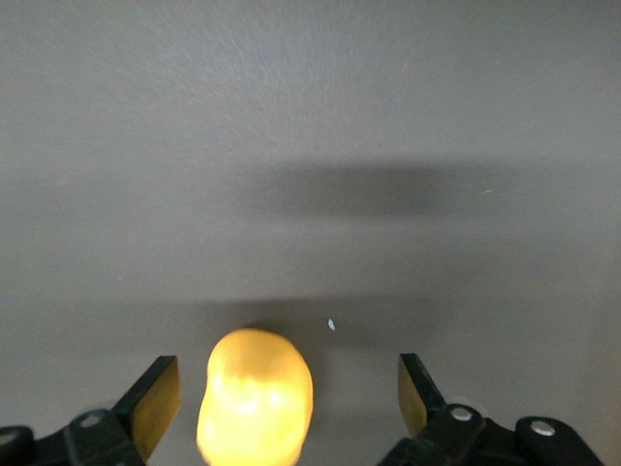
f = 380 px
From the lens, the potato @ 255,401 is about 18 cm away.
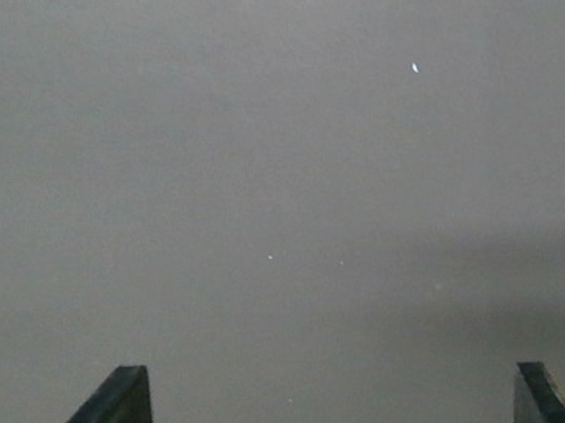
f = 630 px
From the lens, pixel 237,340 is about 62 cm away.
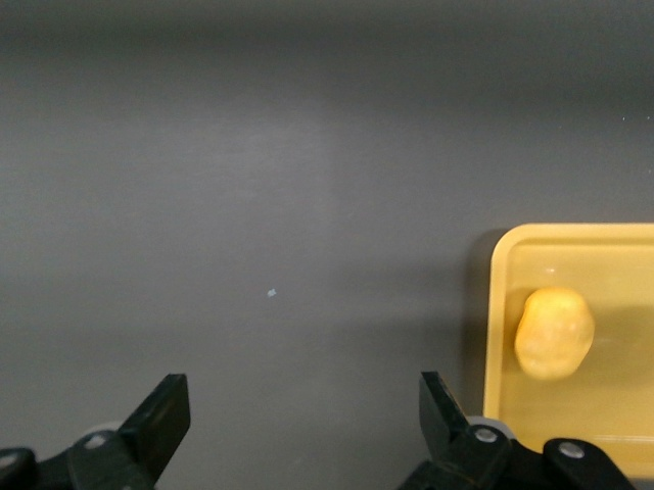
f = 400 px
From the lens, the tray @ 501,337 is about 40 cm away.
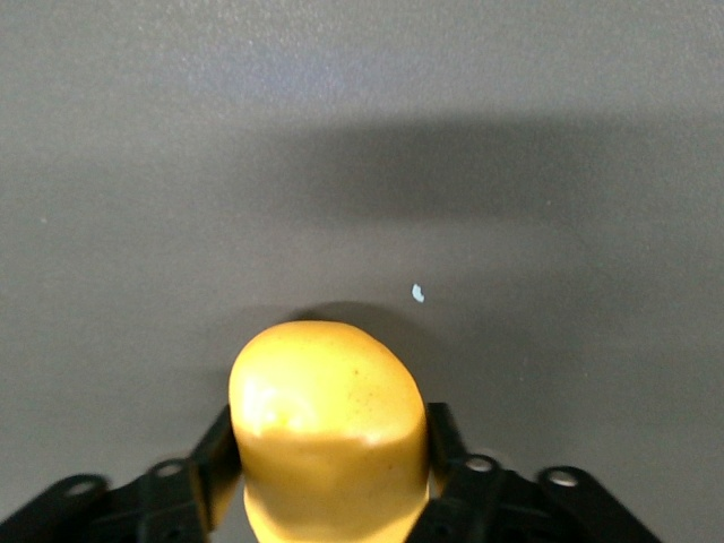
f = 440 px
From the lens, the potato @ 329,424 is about 12 cm away.
